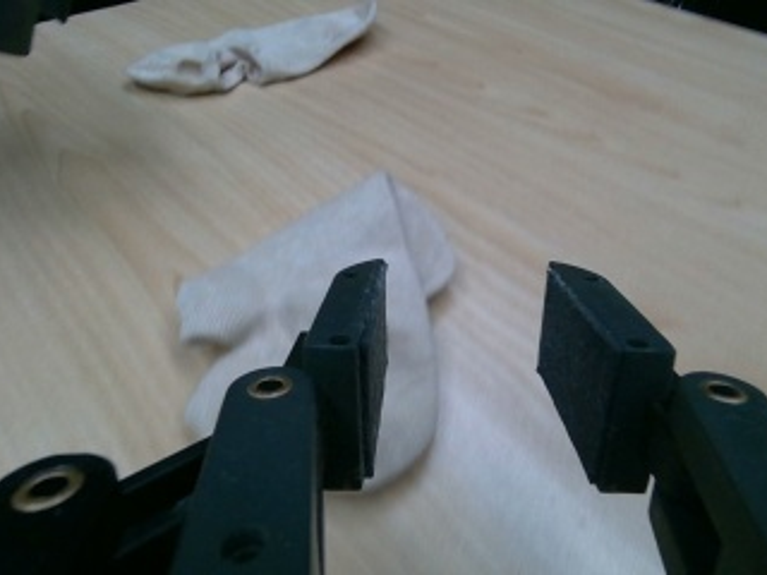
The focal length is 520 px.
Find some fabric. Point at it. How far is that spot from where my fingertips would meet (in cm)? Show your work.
Where the fingertips would meet: at (464, 317), depth ≈ 11.2 cm
Fabric: at (267, 53), depth ≈ 34.9 cm
Ahead = object depth - fingertip depth = 34.9 - 11.2 = 23.7 cm
Right of the fingertips ≈ -11.4 cm
Down from the fingertips ≈ -16.4 cm
Distance = sqrt(ahead^2 + right^2 + down^2) = sqrt(23.7^2 + (-11.4)^2 + (-16.4)^2) = 31.0 cm
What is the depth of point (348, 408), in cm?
7.6
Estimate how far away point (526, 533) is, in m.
0.15
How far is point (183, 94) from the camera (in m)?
0.32
